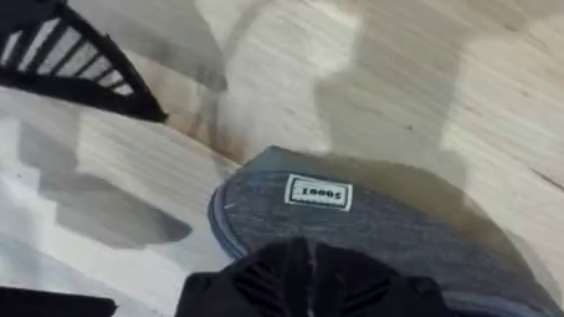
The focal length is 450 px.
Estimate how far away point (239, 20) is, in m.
0.264
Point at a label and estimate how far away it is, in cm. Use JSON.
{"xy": [309, 192], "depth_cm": 25.3}
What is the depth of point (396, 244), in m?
0.236
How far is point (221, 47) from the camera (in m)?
0.270
